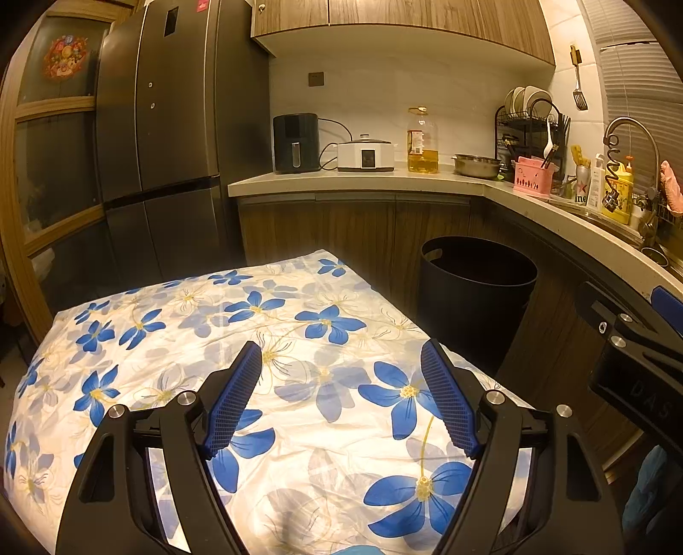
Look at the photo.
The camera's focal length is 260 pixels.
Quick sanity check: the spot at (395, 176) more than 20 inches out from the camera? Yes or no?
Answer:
yes
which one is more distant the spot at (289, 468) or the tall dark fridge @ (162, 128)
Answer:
the tall dark fridge @ (162, 128)
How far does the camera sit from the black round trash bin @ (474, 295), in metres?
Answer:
approx. 0.346 metres
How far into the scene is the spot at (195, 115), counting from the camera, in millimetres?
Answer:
approx. 688 millimetres
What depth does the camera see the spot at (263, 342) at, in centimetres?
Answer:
approx. 33.6 centimetres
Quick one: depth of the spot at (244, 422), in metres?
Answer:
approx. 0.228 metres
